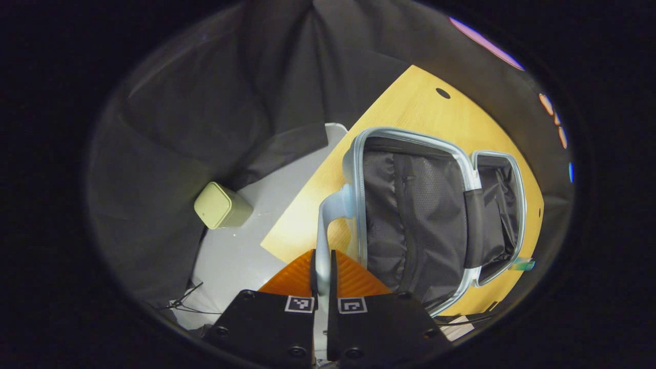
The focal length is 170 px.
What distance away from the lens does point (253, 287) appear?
79.1 cm

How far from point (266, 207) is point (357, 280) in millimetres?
926

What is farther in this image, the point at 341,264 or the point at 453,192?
the point at 453,192

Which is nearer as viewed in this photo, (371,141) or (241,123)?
(371,141)

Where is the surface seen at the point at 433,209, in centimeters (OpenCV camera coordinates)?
(15.9, 4.0, 20.8)

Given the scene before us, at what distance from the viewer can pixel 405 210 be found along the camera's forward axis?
21.3 cm

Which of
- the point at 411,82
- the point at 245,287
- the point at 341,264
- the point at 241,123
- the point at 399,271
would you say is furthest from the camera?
the point at 245,287

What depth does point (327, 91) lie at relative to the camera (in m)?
0.773

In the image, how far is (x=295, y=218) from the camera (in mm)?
255

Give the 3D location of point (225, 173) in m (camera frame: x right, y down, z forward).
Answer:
(-0.483, -0.067, 0.664)

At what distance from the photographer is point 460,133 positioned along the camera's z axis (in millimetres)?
304

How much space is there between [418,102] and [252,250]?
110.9 centimetres

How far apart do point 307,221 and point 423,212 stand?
179mm

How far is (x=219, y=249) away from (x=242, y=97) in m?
0.977

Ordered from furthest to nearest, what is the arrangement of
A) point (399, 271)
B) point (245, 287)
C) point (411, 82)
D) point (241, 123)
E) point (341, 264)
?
point (245, 287) → point (241, 123) → point (411, 82) → point (399, 271) → point (341, 264)

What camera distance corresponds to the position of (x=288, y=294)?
7.5 cm

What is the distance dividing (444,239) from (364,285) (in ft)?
0.615

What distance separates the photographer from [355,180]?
16.5cm

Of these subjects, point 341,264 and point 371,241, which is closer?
point 341,264

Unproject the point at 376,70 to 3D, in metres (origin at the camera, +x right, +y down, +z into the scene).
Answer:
(0.212, -0.566, 0.516)

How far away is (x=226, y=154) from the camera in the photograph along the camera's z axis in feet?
1.871

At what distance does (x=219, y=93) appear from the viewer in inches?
12.73

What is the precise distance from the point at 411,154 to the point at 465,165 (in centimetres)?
11.1
